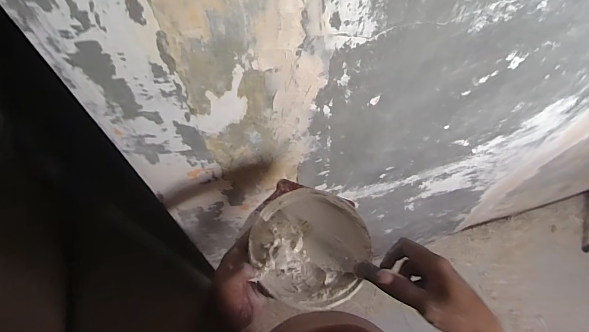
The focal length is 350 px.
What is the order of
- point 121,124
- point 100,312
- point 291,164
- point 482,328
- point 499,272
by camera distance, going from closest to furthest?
point 482,328 < point 121,124 < point 291,164 < point 499,272 < point 100,312

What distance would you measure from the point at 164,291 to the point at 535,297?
1.968 meters

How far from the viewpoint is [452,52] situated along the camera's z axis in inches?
21.69

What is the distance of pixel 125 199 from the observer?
6.377 ft

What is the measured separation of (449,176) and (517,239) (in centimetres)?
112.7

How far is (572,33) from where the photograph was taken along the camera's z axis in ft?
1.980

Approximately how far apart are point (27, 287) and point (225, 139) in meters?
1.711

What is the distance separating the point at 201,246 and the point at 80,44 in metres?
0.633

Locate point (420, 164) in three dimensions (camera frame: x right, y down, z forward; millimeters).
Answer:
(325, -4, 907)

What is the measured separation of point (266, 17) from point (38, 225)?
1797mm

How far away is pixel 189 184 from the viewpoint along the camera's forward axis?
634 mm

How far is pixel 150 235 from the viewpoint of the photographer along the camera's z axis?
6.713ft

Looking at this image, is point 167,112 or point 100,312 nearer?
point 167,112

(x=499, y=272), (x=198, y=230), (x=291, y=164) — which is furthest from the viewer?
(x=499, y=272)

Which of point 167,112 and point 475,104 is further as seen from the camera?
point 475,104

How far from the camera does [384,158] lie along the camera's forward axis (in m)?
0.803

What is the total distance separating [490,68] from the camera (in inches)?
24.58

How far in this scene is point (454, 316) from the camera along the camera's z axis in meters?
0.411

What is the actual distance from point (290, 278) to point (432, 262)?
0.192 m

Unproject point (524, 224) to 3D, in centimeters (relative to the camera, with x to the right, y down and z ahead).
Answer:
(122.8, 31.4, 188.3)

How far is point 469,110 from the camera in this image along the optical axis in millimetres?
735

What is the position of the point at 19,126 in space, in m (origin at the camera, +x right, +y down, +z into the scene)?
(-1.166, -0.169, 1.498)

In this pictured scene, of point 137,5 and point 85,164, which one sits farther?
point 85,164
